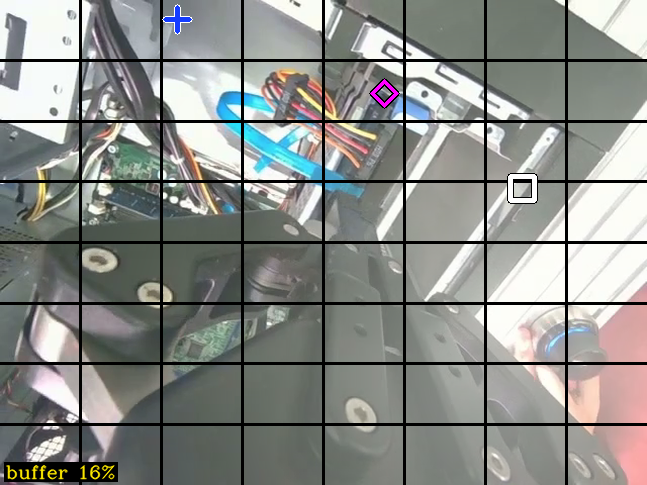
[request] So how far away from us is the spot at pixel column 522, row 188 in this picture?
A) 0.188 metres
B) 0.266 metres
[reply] A) 0.188 metres
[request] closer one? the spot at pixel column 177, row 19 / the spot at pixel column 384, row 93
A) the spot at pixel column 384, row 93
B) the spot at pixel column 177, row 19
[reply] A) the spot at pixel column 384, row 93
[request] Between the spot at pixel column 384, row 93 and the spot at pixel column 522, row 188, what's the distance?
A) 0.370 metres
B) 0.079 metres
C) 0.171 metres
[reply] B) 0.079 metres
